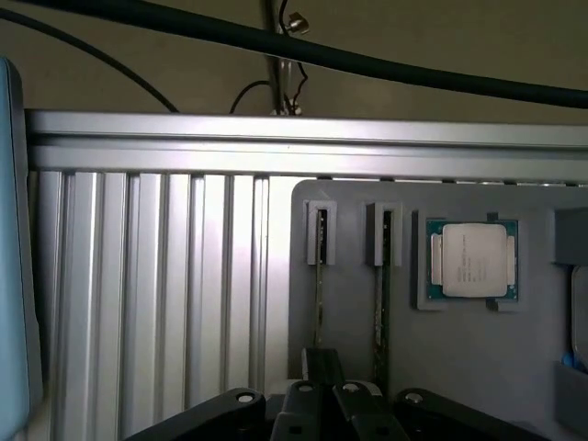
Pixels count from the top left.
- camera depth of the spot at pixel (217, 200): 9 inches
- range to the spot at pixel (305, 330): 9 inches
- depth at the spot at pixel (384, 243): 8 inches
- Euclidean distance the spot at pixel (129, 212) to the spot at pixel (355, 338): 6 inches
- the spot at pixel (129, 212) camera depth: 9 inches
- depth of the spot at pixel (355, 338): 8 inches
